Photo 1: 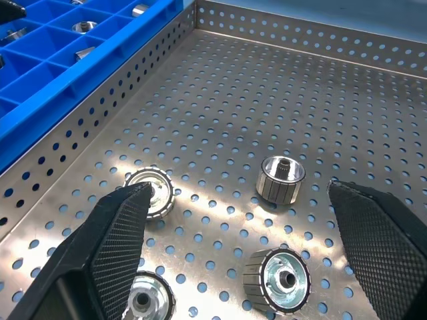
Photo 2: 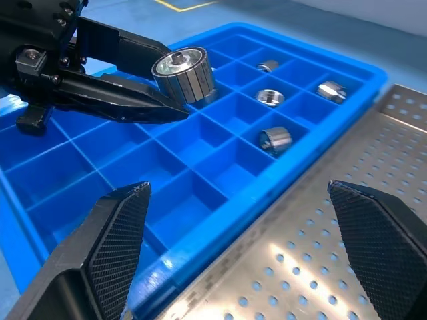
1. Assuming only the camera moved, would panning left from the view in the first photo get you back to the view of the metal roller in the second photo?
No.
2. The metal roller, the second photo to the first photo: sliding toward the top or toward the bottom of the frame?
Toward the bottom.
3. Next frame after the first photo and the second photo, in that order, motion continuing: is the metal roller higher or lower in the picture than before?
Higher.
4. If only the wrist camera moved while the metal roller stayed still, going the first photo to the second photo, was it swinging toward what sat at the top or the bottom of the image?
The bottom.
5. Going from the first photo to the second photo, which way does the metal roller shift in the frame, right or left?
Left.
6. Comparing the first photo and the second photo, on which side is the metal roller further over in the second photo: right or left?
Left.
